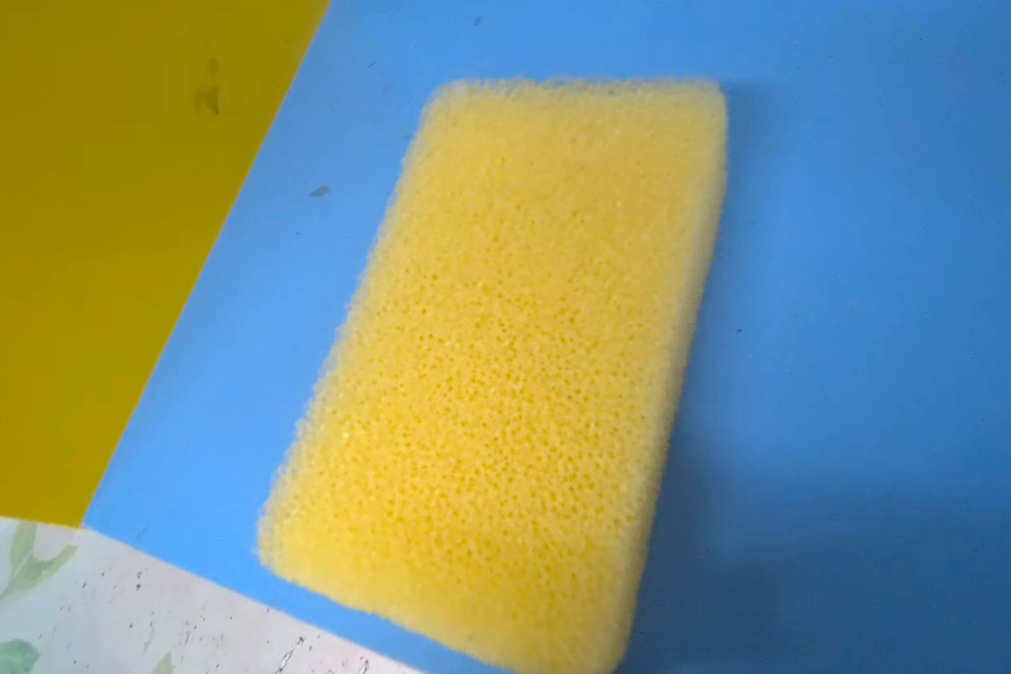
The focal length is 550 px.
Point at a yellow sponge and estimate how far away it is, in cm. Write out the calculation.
Pixel: (507, 382)
Edges: (423, 633), (645, 81)
Apparent size = sqrt((645 - 423)**2 + (633 - 81)**2) = 595 px
Real size ~ 11.2 cm
Depth = focal length * real size / apparent size = 550 * 11.2 / 595 = 10.4 cm
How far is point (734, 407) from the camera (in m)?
0.115
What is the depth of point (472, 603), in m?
0.091
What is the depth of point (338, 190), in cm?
17.2
